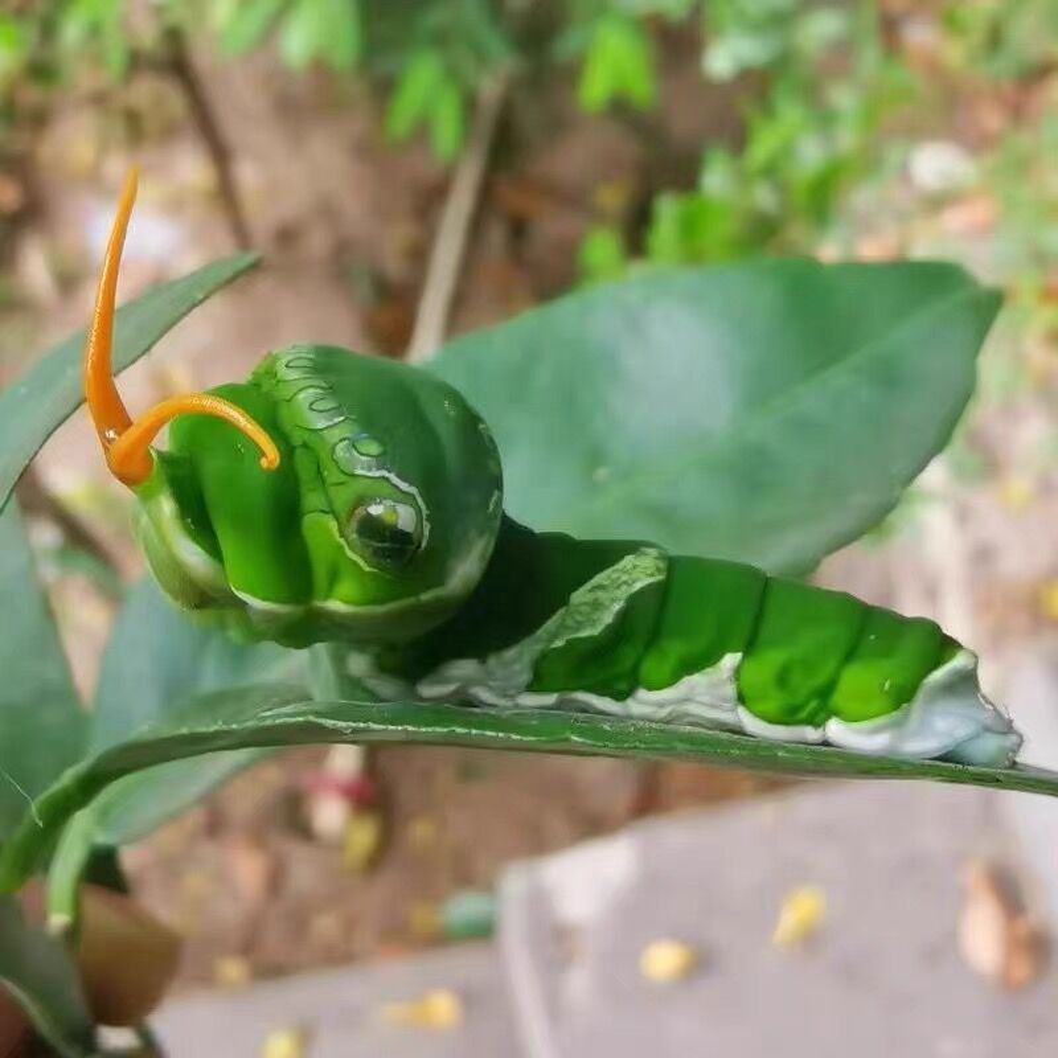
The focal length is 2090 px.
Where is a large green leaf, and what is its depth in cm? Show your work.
Position in the image: (728, 404)
Edges: (493, 431), (974, 372)
Span in pixels = √((974 - 493)² + (431 - 372)²) = 485 px
Real span ≈ 2.7 cm
Distance = focal length · real span / span in pixels = 2090 · 2.7 / 485 = 11.6 cm
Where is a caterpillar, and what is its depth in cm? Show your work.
Position in the image: (482, 582)
Edges: (91, 417), (1011, 754)
Span in pixels = √((1011 - 91)² + (754 - 417)²) = 980 px
Real span ≈ 4.3 cm
Distance = focal length · real span / span in pixels = 2090 · 4.3 / 980 = 9.2 cm
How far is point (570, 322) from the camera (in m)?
0.120
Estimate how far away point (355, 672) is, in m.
0.097
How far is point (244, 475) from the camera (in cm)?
8.8
